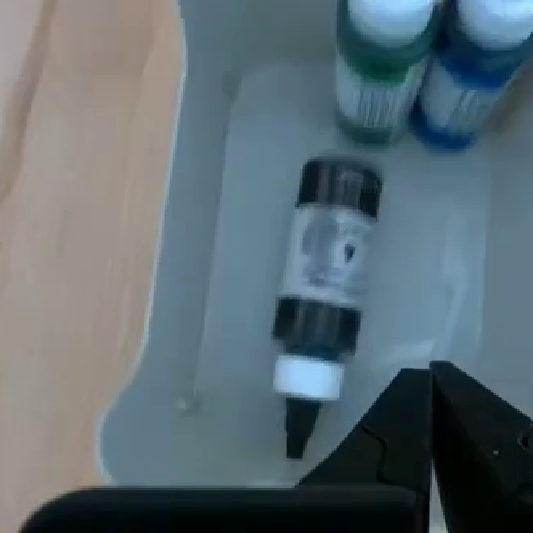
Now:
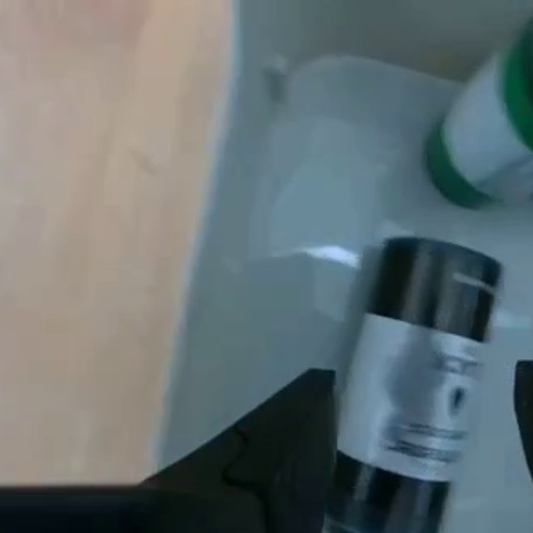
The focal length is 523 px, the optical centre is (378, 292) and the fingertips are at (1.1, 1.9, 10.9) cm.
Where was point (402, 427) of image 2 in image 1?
[312, 269]
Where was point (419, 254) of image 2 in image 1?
[323, 167]
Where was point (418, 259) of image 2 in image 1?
[322, 169]
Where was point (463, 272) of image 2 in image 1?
[348, 173]
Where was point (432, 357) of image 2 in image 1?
[330, 225]
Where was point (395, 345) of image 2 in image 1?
[308, 221]
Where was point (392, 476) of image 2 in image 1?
[311, 301]
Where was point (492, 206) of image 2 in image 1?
[384, 143]
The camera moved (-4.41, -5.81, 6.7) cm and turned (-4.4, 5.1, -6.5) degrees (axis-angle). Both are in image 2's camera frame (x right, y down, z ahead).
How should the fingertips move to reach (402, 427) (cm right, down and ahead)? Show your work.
In image 1: (312, 269)
Lens distortion: small
Without the rotation = (312, 269) rotated by (4.4, -5.1, 6.5) degrees = (269, 218)
Disparity in y = 218 − 427 = -209 px
Pixels from centre = 218 − 292 = -74 px
Depth = (focal length × move down − pixels from centre × move ahead) ÷ disparity = (523 × (-5.81) − (-74) × 6.7) ÷ (-209) = (-3038.63 − (-495.8)) ÷ (-209) = -2542.83 ÷ (-209) = 12.2 cm
Right of the camera = (x − centre x) × depth ÷ focal length = (402 − 378) × 12.2 ÷ 523 = 0.6 cm
Down from the camera = (y − centre y) × depth ÷ focal length = (427 − 292) × 12.2 ÷ 523 = 3.1 cm
Offset = (right, down, depth) − fingertips = (0.6, 3.1, 12.2) − (1.1, 1.9, 10.9) = (-0.5, 1.2, 1.3) cm
Would closing now pinch that exact spot? maybe
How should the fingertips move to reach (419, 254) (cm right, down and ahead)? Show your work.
In image 1: (323, 167)
Lens distortion: small
Without the rotation = (323, 167) rotated by (4.4, -5.1, 6.5) degrees = (291, 114)
Disparity in y = 114 − 254 = -140 px
Pixels from centre = 114 − 292 = -178 px
Depth = (focal length × move down − pixels from centre × move ahead) ÷ disparity = (523 × (-5.81) − (-178) × 6.7) ÷ (-140) = (-3038.63 − (-1192.6)) ÷ (-140) = -1846.03 ÷ (-140) = 13.2 cm
Right of the camera = (x − centre x) × depth ÷ focal length = (419 − 378) × 13.2 ÷ 523 = 1.0 cm
Down from the camera = (y − centre y) × depth ÷ focal length = (254 − 292) × 13.2 ÷ 523 = -1.0 cm
Offset = (right, down, depth) − fingertips = (1.0, -1.0, 13.2) − (1.1, 1.9, 10.9) = (-0.1, -2.9, 2.3) cm
Would closing now pinch that exact spot? no
